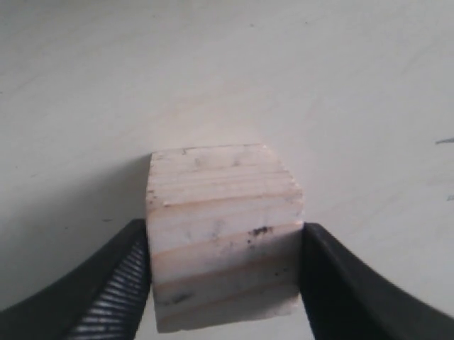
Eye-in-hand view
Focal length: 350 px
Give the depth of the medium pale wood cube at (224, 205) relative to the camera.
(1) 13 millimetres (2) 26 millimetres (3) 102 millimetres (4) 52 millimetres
3

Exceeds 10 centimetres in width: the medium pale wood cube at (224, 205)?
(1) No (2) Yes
1

